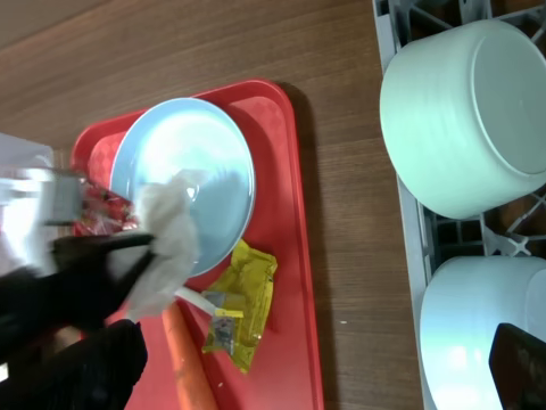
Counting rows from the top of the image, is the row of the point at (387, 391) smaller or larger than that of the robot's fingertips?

Larger.

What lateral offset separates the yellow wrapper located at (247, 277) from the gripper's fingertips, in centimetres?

Left 6.4cm.

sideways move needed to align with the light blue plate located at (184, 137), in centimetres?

Left 14.0cm.

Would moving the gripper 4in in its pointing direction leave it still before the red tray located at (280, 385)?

Yep.

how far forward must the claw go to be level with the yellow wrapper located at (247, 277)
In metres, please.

0.214m.

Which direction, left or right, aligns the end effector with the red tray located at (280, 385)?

Left.

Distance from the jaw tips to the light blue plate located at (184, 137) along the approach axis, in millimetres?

314mm.

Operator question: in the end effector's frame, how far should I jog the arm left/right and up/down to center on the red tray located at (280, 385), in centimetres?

Left 3.3cm; down 22.9cm.

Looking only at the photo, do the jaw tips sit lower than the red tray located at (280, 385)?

Nope.

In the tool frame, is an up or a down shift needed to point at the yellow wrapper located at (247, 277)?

Down.

